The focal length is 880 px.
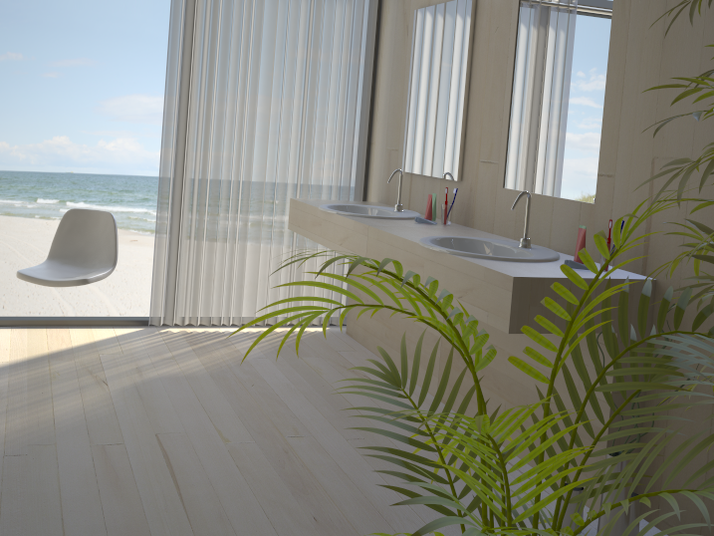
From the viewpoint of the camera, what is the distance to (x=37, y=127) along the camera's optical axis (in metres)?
14.1

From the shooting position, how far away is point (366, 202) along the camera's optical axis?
16.5 ft

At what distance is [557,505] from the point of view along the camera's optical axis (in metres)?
1.48

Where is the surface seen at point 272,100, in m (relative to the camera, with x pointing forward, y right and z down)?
(4.90, -0.48, -0.95)

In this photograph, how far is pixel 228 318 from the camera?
16.4ft

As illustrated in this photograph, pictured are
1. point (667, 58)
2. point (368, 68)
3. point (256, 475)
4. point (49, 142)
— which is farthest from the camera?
point (49, 142)

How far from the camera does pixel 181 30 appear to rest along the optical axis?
15.2 ft

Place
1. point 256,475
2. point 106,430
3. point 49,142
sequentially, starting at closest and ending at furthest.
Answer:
point 256,475 < point 106,430 < point 49,142

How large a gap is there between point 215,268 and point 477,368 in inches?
145

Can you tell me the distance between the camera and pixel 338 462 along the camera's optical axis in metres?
3.23

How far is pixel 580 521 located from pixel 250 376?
291 centimetres

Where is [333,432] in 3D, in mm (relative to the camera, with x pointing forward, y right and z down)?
(3530, -95, 637)

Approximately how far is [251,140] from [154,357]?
4.30 ft

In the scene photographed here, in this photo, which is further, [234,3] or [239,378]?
[234,3]

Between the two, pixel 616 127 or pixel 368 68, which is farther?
pixel 368 68

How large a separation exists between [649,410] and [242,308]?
3.67m

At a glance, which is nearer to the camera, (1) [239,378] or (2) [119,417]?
(2) [119,417]

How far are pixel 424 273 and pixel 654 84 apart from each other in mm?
1045

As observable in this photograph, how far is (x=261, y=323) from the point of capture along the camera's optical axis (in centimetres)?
508

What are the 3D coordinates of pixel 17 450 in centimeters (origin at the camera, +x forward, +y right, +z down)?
(308, -116, 62)

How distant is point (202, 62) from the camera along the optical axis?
15.4 feet

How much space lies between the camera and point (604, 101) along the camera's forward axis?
3146 mm

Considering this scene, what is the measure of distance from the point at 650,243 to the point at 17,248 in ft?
43.1
